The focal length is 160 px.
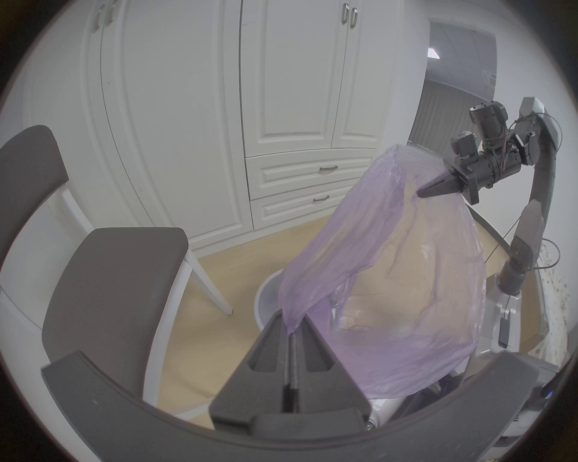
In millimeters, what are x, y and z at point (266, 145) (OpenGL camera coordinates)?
(-78, 312, -516)

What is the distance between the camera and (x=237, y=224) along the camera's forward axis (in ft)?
2.288

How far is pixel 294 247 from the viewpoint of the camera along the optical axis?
808 mm

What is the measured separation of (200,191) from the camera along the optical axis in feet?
1.671

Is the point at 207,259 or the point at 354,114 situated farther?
the point at 207,259

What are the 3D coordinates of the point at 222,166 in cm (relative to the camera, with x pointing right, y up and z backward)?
(-22.7, 22.5, -49.2)

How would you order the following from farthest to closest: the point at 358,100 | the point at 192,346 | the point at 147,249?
the point at 358,100 → the point at 192,346 → the point at 147,249

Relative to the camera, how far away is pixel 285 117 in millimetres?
474

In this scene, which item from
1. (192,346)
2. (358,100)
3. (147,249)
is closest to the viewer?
(147,249)

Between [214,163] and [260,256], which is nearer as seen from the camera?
[214,163]

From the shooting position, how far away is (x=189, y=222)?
56.3cm

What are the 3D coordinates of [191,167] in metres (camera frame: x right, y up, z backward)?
(-0.316, 0.209, -0.439)

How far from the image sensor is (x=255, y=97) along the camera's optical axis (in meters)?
0.385

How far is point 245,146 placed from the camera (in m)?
0.482

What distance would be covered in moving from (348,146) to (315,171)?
0.224 metres

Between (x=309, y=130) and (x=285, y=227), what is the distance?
1.691 ft

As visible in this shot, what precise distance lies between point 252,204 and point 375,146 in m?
0.777

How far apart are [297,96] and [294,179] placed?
1.106 ft

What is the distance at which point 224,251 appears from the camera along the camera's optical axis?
2.506 ft

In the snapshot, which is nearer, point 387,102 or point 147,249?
point 147,249

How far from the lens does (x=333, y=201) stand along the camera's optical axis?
3.054 feet

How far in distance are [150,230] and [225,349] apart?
1.544ft

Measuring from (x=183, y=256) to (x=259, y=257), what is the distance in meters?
0.523
